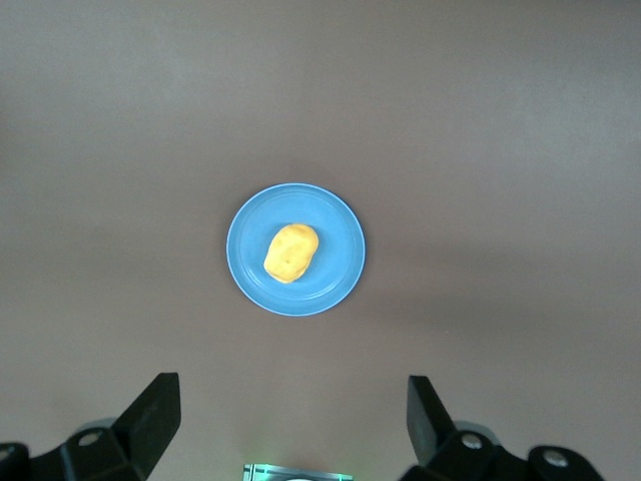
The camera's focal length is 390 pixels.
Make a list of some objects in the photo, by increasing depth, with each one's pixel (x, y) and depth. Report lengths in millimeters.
- yellow potato: [291, 251]; 530 mm
- blue plate: [337, 267]; 580 mm

